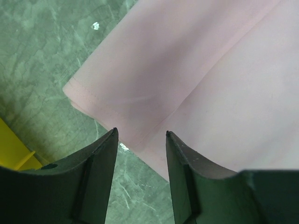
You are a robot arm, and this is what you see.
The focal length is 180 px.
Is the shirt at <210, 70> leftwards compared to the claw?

no

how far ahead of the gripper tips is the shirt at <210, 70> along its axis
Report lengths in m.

roughly 0.071 metres

